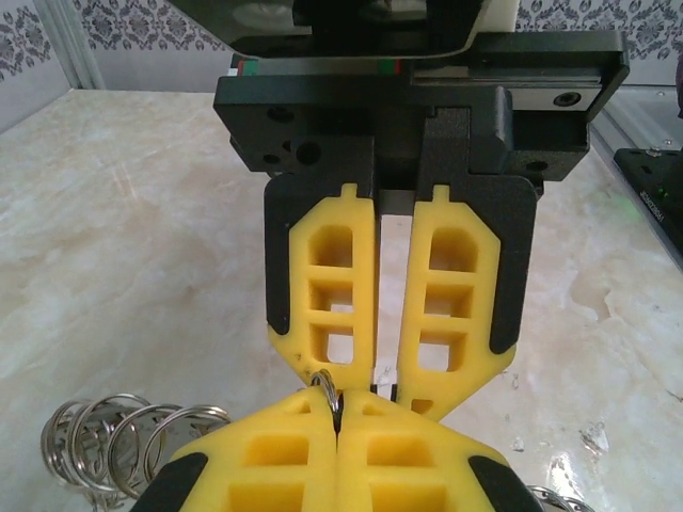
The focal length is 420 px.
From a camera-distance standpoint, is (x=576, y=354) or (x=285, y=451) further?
(x=576, y=354)

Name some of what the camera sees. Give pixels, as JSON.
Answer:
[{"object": "thin wire ring", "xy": [322, 380]}]

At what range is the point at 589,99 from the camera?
0.331ft

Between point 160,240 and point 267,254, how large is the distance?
283 millimetres

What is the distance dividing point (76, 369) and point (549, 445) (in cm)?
27.7

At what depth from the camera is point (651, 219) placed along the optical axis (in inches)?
14.11

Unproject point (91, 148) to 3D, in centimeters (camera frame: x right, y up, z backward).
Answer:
(-28.1, 12.8, -48.0)

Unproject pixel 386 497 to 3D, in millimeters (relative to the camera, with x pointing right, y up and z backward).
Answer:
(8, -34, -60)

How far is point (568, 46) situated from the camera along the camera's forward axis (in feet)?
0.310

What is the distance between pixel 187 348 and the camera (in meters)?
0.269

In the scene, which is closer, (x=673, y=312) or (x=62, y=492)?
(x=62, y=492)

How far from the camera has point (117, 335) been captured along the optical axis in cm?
27.8

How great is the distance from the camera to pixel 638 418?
8.89 inches

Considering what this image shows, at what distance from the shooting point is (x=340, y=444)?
68 mm

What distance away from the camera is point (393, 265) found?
1.059 feet

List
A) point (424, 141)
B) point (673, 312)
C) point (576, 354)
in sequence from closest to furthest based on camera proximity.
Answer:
1. point (424, 141)
2. point (576, 354)
3. point (673, 312)

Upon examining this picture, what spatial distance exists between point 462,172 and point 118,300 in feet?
0.927

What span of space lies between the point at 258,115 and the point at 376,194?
0.036 meters
